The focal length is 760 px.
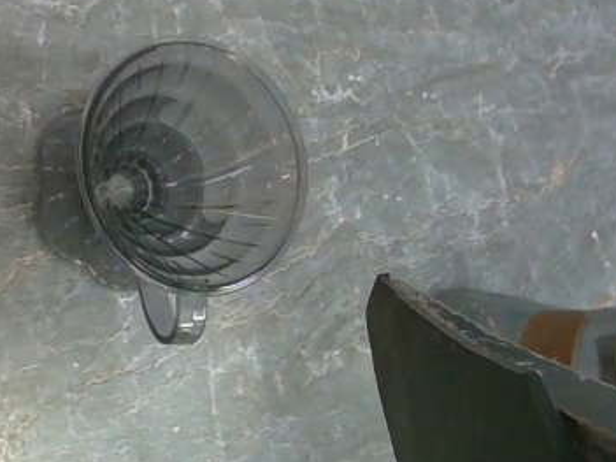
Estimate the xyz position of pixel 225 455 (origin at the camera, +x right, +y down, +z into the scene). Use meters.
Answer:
(-0.043, 0.115, 0.391)

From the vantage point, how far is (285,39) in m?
0.44

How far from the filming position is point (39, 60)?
1.136 feet

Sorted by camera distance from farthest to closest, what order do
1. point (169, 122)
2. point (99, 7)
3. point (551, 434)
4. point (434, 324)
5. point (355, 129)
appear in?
point (355, 129) → point (99, 7) → point (169, 122) → point (434, 324) → point (551, 434)

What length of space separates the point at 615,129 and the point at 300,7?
30.1 centimetres

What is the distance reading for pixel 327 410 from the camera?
43.5 cm

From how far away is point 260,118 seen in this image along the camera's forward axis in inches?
13.12

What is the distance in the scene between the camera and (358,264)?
1.505ft

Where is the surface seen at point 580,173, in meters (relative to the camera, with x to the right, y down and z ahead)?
(0.194, -0.043, 0.598)

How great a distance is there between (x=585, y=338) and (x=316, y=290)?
13.4cm

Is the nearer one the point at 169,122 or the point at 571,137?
the point at 169,122

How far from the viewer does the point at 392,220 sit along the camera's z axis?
47.8 cm

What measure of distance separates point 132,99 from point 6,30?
0.268 ft

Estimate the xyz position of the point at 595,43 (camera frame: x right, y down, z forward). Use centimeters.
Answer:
(21.6, -14.5, 62.8)

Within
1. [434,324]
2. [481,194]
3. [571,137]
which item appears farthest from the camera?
[571,137]

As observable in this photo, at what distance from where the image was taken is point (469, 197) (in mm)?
523

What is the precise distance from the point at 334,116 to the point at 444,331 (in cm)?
34.9

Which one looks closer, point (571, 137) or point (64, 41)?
point (64, 41)

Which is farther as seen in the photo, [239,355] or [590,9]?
[590,9]

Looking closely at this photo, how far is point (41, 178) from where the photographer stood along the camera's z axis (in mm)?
342

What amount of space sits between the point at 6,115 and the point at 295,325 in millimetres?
193

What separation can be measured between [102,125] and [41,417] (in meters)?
0.14

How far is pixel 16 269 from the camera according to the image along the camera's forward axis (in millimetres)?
331
